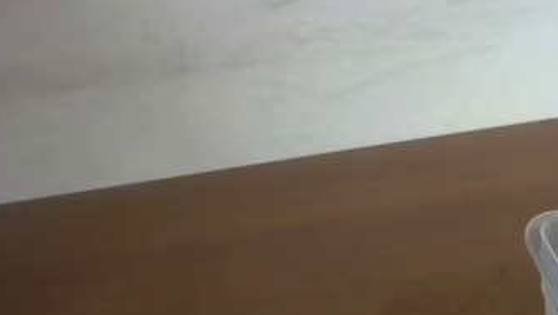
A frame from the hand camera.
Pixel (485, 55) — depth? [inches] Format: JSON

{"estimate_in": 22.4}

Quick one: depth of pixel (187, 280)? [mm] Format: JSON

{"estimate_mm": 450}

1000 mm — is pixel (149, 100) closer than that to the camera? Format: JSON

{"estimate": true}

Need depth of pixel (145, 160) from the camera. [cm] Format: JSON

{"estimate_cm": 64.9}

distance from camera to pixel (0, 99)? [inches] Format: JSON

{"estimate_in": 25.0}

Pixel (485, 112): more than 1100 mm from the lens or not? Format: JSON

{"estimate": false}

